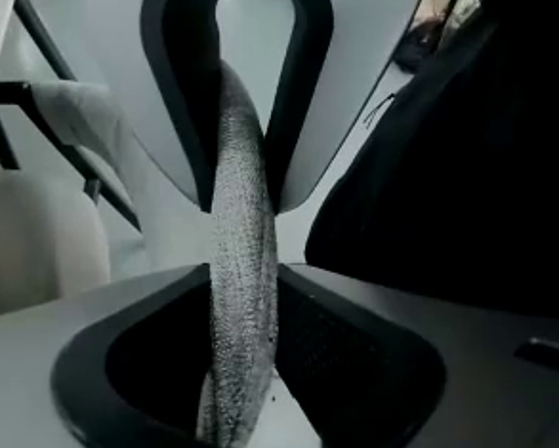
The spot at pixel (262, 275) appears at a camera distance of eight centimetres.
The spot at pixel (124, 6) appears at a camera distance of seven centimetres.
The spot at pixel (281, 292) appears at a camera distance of nine centimetres.
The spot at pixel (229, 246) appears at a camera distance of eight centimetres.
